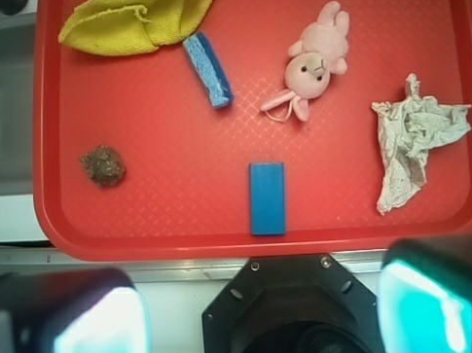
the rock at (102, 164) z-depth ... 0.272 metres
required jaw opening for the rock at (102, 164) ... 0.033 metres
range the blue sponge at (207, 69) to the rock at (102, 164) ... 0.121 metres
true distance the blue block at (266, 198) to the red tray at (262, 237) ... 0.034 metres
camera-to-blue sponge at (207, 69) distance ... 0.264 metres
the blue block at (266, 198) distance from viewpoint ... 0.268 metres
